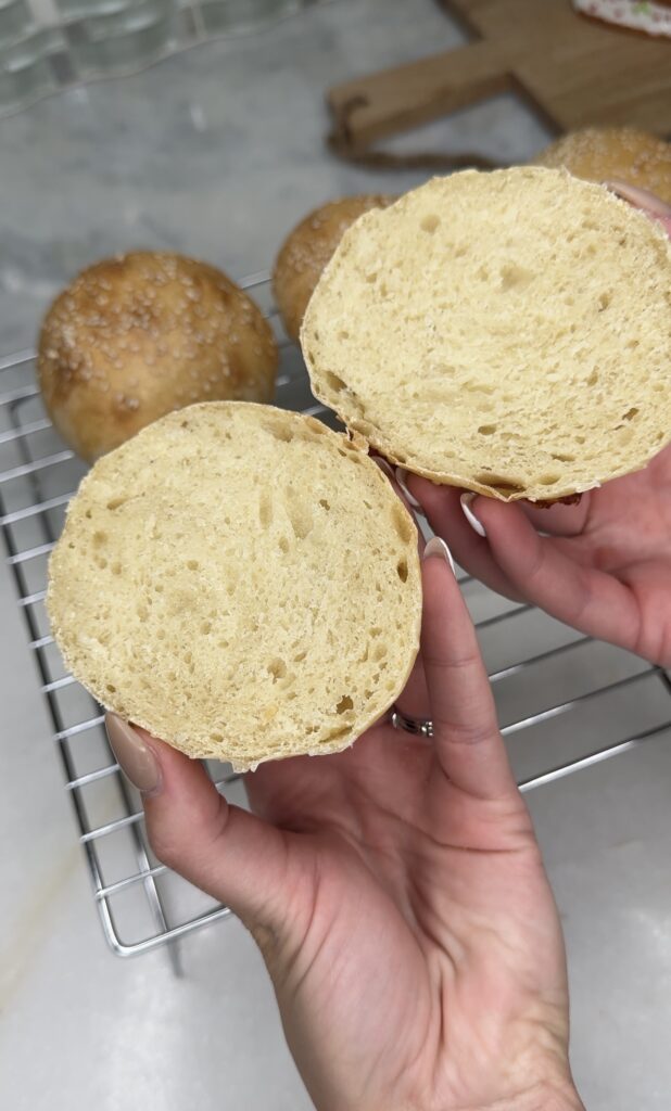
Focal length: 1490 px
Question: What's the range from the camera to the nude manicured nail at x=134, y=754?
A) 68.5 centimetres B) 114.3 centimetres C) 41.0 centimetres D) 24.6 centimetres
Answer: C)

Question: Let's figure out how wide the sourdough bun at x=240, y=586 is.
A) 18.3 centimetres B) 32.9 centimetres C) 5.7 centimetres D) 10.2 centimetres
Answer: D)

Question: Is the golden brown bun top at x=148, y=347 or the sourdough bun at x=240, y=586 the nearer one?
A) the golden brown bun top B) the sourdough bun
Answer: B)

